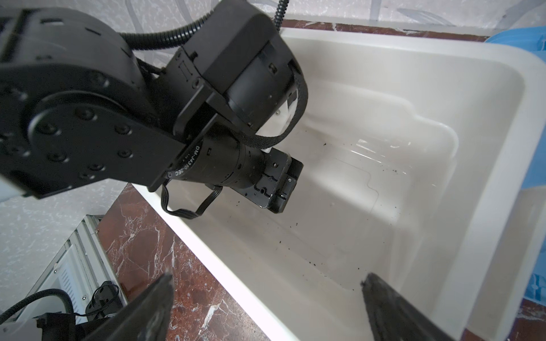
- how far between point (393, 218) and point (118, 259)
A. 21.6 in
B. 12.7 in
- A
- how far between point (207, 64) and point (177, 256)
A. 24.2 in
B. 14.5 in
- B
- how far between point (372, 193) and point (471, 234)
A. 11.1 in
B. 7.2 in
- B
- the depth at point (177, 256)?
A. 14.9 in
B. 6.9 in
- A
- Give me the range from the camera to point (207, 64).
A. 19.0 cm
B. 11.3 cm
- B
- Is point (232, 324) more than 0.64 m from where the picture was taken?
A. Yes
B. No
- B
